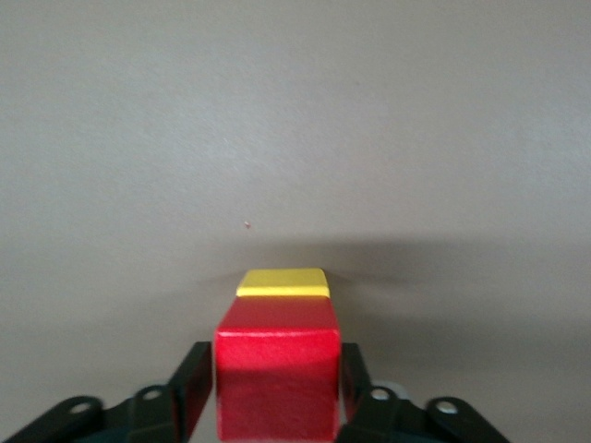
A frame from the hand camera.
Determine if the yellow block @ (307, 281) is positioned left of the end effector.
No.

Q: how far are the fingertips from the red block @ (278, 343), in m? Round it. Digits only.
0.03

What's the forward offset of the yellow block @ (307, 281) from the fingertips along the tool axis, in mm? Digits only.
41

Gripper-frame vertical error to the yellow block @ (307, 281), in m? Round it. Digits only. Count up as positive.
0.03

